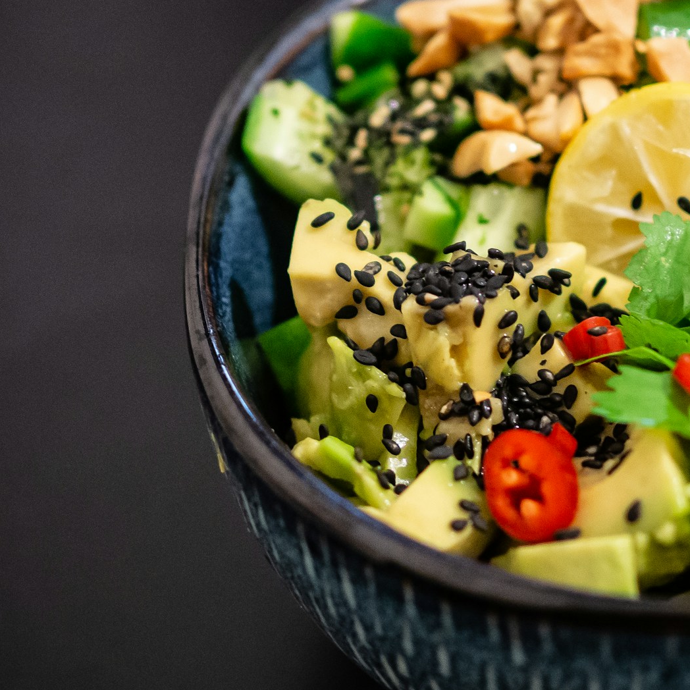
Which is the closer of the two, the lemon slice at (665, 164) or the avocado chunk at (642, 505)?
the avocado chunk

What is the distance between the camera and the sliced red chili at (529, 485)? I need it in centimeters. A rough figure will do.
21 centimeters

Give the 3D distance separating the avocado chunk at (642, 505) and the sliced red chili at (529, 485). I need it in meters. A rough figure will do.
0.02 meters

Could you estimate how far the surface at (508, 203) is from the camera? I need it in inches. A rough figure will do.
11 inches

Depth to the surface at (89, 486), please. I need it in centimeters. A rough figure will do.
30 centimeters

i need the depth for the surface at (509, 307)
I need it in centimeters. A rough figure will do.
24 centimeters

